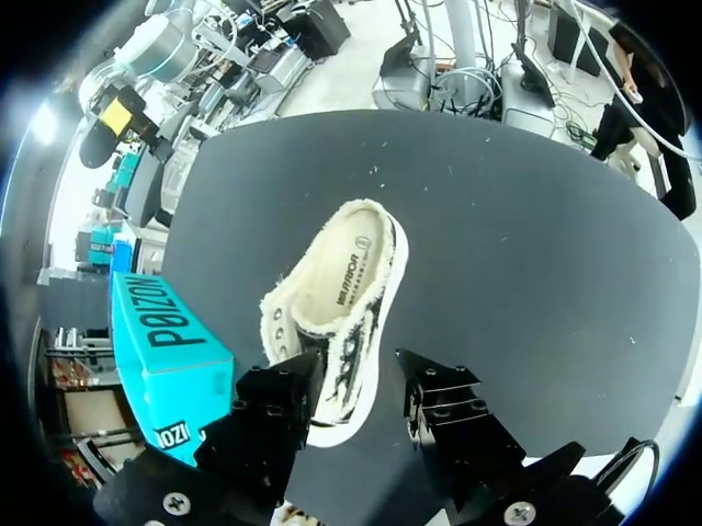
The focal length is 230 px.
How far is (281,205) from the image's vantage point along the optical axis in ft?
0.987

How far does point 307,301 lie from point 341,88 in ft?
5.420

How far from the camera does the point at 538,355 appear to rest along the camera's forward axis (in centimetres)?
16.5

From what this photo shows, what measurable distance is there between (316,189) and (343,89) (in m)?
1.471

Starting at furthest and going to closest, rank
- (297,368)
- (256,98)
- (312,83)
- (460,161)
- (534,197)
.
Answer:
1. (256,98)
2. (312,83)
3. (460,161)
4. (534,197)
5. (297,368)

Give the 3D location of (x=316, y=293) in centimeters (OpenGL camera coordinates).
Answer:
(-3.6, -2.0, -19.9)

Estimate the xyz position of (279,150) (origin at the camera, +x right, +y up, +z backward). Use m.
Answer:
(-0.126, 0.192, -0.322)

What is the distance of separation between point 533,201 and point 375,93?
36.26 inches

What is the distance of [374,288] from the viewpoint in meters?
0.164

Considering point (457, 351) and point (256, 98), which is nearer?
point (457, 351)

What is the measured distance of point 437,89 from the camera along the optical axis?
67.7 centimetres

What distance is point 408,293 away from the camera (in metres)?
0.224

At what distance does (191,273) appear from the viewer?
15.27 inches

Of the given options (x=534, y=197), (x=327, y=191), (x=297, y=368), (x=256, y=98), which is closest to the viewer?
(x=297, y=368)

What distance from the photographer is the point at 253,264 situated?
31.0cm

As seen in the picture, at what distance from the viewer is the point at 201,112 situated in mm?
1878

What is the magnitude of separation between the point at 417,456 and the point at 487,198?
0.961 feet

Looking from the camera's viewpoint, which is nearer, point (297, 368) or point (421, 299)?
point (297, 368)

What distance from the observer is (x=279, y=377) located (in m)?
0.081

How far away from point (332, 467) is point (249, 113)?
222.4 centimetres

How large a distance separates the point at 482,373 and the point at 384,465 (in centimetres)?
16.6

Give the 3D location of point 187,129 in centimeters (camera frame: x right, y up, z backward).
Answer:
(-86.7, 71.1, -76.9)

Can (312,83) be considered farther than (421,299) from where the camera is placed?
Yes
